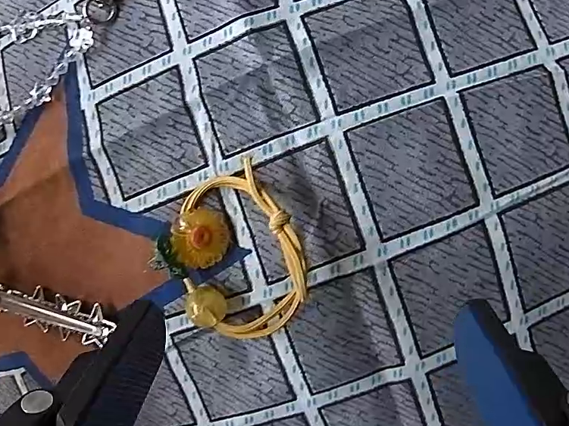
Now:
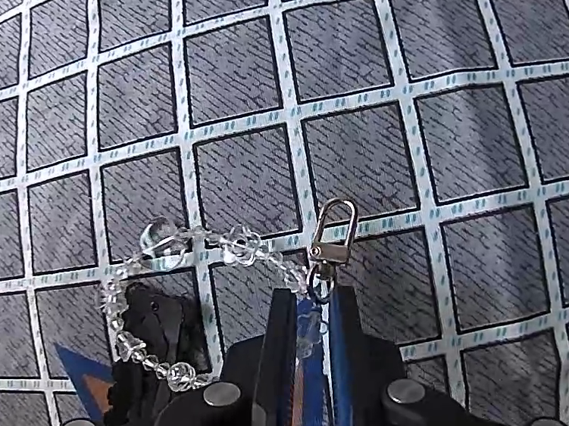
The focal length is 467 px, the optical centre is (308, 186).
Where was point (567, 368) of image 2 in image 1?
[309, 55]
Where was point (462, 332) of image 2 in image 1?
[192, 41]
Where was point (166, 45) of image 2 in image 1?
out of view
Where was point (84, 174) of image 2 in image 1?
out of view
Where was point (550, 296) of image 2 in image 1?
out of view
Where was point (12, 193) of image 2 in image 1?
out of view
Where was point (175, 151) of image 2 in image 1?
out of view
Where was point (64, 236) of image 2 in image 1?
out of view
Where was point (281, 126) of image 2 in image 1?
out of view
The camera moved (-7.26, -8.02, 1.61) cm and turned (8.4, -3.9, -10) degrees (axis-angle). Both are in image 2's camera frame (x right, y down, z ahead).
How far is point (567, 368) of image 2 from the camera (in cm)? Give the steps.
Same point in image 1: (309, 55)
Lens distortion: too large to triangulate
Depth by eye ~ 13.4 cm
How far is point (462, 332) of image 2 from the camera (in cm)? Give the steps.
Same point in image 1: (192, 41)
Lens distortion: too large to triangulate
Depth by eye ~ 14.3 cm
